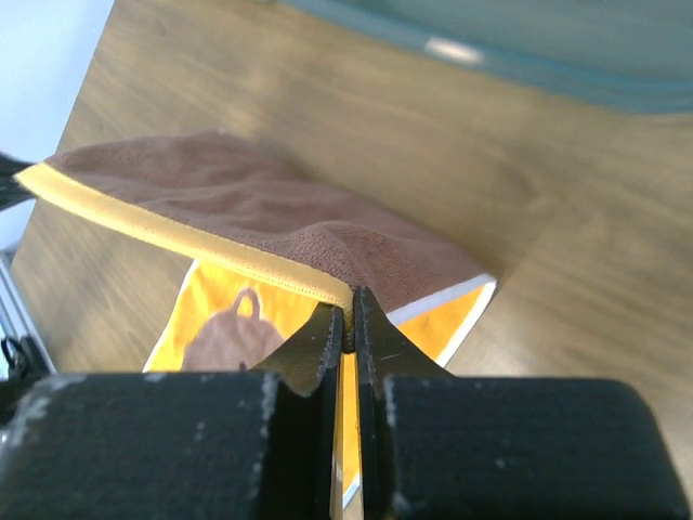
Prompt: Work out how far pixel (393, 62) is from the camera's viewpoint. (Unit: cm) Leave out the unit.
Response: 32.4

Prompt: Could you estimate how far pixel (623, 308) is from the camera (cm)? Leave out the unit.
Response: 21.7

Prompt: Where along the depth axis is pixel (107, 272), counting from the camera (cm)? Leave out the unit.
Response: 50.7

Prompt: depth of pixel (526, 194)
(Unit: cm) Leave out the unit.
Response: 25.4

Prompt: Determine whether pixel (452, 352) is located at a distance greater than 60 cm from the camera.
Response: no

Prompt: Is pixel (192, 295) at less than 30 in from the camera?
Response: yes

